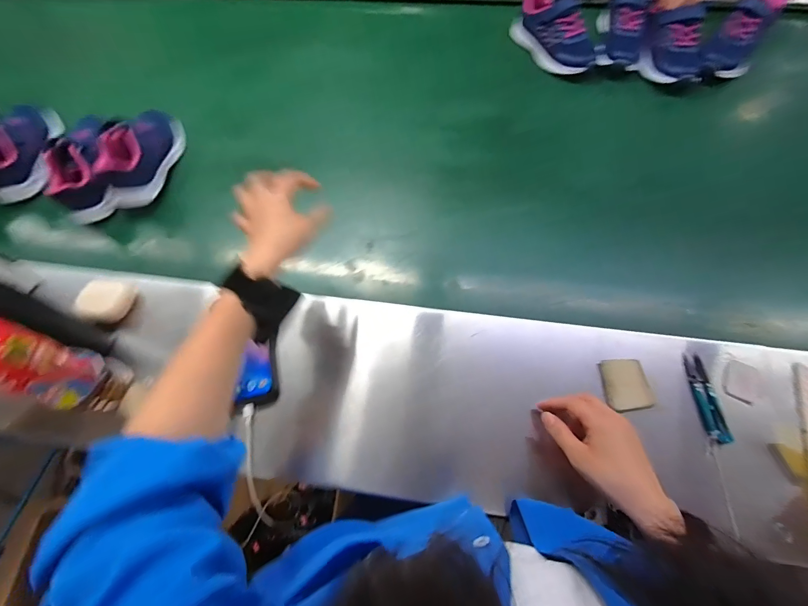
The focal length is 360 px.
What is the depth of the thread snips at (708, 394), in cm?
44.4
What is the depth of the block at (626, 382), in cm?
45.5
